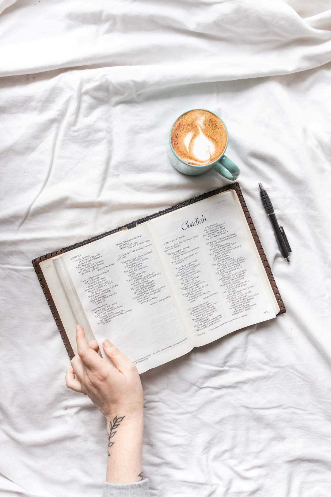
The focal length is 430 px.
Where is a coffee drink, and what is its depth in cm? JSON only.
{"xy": [198, 137], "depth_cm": 65.5}
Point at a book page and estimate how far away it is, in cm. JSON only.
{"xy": [214, 267], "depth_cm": 70.6}
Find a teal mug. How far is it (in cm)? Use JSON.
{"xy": [199, 169], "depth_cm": 66.7}
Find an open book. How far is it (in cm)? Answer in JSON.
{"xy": [164, 280], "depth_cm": 69.4}
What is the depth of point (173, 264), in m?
0.697
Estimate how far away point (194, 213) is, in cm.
70.0
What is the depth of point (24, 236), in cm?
69.1
